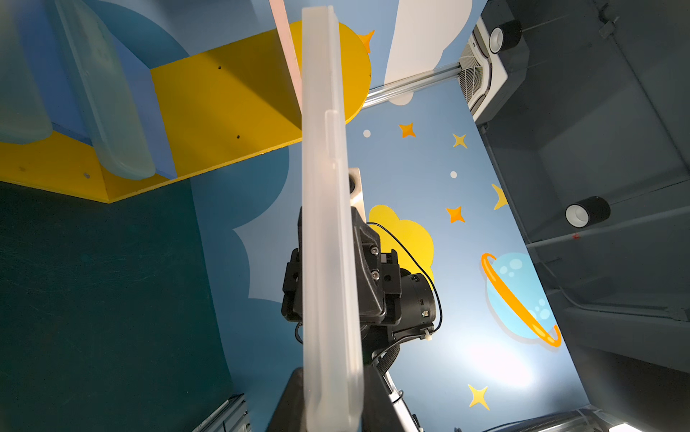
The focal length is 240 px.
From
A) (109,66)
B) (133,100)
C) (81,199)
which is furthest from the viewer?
(81,199)

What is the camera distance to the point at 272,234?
2.546ft

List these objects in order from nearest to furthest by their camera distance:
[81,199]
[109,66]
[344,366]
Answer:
1. [344,366]
2. [109,66]
3. [81,199]

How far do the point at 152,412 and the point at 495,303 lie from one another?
851mm

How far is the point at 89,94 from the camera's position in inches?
11.19

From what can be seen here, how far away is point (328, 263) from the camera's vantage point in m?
0.09

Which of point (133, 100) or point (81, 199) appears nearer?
point (133, 100)

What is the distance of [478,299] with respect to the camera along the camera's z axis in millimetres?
715

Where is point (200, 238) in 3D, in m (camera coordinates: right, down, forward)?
(-0.422, 0.011, 0.728)

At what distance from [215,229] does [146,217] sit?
24.2 centimetres

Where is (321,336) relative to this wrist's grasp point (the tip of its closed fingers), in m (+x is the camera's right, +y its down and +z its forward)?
(-0.007, -0.017, -0.011)

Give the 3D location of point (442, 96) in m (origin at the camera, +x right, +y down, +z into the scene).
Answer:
(0.342, -0.431, 0.804)

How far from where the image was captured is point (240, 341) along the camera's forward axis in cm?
73.4

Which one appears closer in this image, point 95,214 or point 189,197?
point 95,214

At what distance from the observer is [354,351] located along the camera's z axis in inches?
3.34

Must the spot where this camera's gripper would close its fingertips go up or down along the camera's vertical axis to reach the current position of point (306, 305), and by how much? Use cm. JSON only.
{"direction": "up", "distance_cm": 2.7}

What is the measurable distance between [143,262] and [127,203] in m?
0.12

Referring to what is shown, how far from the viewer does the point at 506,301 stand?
710 mm

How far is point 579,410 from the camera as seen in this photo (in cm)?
65.6

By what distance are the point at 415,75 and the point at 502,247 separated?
22.78 inches

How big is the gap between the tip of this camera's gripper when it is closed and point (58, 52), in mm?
442

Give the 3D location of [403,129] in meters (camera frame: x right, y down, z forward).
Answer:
(0.210, -0.323, 0.797)

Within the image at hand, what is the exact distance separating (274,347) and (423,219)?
0.58 meters

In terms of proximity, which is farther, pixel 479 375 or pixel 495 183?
pixel 495 183

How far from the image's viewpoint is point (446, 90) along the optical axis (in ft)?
2.64

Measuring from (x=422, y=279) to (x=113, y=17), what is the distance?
0.67 meters

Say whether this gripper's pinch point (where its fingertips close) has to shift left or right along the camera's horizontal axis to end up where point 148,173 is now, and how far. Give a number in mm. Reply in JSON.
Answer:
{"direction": "left", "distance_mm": 273}
